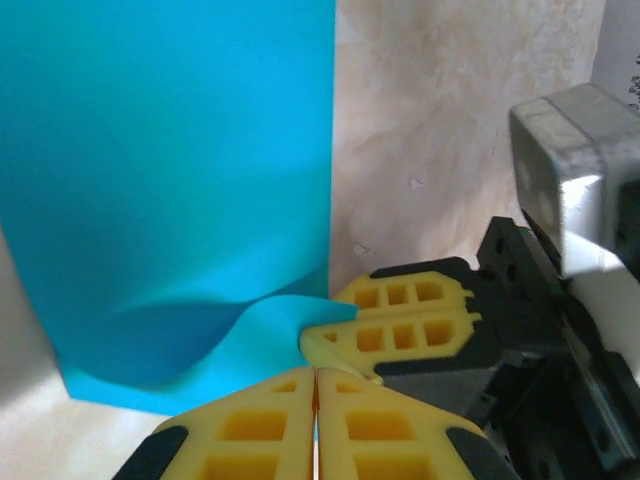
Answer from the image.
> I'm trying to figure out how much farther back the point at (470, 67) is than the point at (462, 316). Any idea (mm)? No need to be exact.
88 mm.
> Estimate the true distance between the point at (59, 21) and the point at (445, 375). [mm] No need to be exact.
132 mm.
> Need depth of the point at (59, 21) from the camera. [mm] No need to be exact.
78 mm.
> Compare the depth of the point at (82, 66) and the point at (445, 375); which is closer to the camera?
The point at (82, 66).
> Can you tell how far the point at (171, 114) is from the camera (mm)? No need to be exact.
100 mm.
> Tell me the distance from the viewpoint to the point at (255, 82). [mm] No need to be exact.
116 mm.
